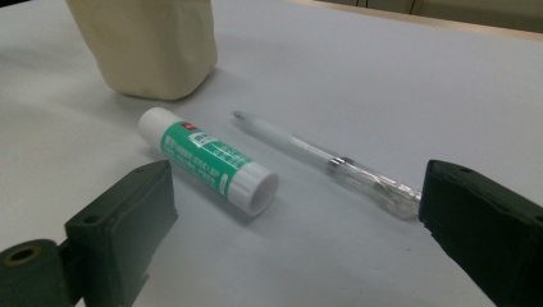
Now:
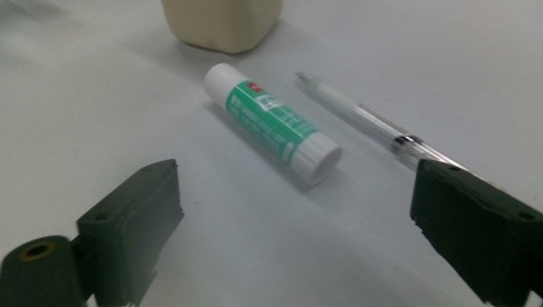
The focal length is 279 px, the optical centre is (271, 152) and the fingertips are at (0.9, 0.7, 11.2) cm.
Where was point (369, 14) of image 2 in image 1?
[297, 60]
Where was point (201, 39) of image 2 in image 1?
[137, 88]
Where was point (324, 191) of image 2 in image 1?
[266, 220]
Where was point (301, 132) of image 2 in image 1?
[235, 163]
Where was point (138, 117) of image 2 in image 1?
[67, 169]
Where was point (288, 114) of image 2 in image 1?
[222, 147]
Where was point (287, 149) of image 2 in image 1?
[222, 181]
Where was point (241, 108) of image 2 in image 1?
[175, 147]
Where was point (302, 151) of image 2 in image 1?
[237, 181]
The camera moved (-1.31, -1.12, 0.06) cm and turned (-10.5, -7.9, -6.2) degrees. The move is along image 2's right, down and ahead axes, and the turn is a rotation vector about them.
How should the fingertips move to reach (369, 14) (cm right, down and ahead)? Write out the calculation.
Match in image 1: (297, 60)
Lens distortion: small
With the camera's turn undone = (297, 60) rotated by (10.5, 7.9, 6.2) degrees = (354, 2)
Disparity in x = 354 - 369 = -15 px
Pixels from centre = 354 - 271 = 83 px
Depth = (focal length × move right - pixels from centre × move ahead) / disparity = (279 × (-1.31) - 83 × 0.06) / (-15) = (-365.49 - 4.98) / (-15) = -370.47 / (-15) = 24.7 cm
Right of the camera ≈ 8.8 cm
Down from the camera ≈ -12.4 cm
Offset = (right, down, depth) - fingertips = (8.8, -12.4, 24.7) - (0.9, 0.7, 11.2) = (7.9, -13.1, 13.5) cm
Between the fingers? no
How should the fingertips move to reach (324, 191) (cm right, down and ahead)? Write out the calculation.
Match in image 1: (266, 220)
Lens distortion: small
With the camera's turn undone = (266, 220) rotated by (10.5, 7.9, 6.2) degrees = (300, 169)
Disparity in x = 300 - 324 = -24 px
Pixels from centre = 300 - 271 = 29 px
Depth = (focal length × move right - pixels from centre × move ahead) / disparity = (279 × (-1.31) - 29 × 0.06) / (-24) = (-365.49 - 1.74) / (-24) = -367.23 / (-24) = 15.3 cm
Right of the camera = (x - centre x) × depth / focal length = (324 - 271) × 15.3 / 279 = 2.9 cm
Down from the camera = (y - centre y) × depth / focal length = (191 - 152) × 15.3 / 279 = 2.1 cm
Offset = (right, down, depth) - fingertips = (2.9, 2.1, 15.3) - (0.9, 0.7, 11.2) = (2.0, 1.4, 4.1) cm
Between the fingers? no
